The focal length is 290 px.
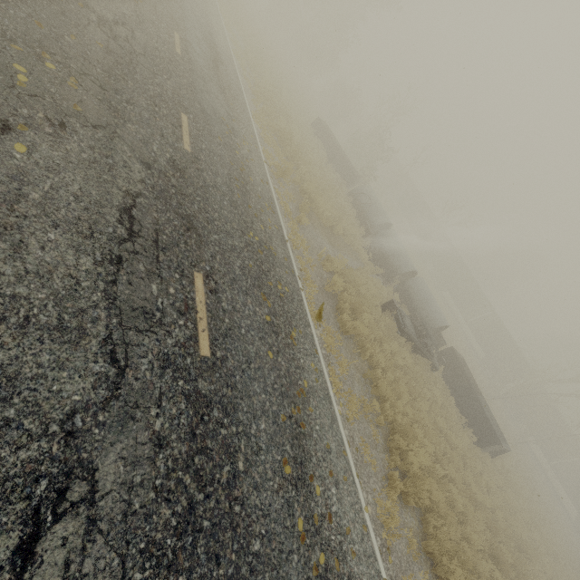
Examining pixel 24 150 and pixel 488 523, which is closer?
pixel 24 150

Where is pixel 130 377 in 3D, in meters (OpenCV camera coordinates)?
(-1.84, 1.00, 3.33)

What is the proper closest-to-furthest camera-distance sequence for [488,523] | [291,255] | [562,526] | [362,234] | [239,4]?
[291,255] < [488,523] < [362,234] < [239,4] < [562,526]

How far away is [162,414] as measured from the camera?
3.41 m

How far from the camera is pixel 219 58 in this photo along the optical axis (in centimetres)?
1270

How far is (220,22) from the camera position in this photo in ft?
54.6

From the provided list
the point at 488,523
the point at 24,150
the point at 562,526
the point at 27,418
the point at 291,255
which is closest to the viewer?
the point at 27,418

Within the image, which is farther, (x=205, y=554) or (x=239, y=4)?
(x=239, y=4)

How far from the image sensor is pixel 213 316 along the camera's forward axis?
481 centimetres

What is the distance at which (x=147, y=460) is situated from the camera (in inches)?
120

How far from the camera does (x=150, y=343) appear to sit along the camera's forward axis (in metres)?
3.72

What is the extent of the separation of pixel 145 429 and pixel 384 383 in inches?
305

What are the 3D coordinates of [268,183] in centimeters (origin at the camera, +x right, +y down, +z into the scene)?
(-75, -374, 1020)

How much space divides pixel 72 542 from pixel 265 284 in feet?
16.4

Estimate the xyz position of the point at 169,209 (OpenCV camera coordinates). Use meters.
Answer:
(-2.18, -1.45, 5.23)

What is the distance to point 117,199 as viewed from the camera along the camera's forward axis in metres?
4.43

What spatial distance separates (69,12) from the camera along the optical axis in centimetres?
584

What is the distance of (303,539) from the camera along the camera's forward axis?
13.4 ft

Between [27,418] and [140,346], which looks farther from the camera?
[140,346]

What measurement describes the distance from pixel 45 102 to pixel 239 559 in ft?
21.9

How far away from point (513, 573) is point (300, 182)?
17266 mm
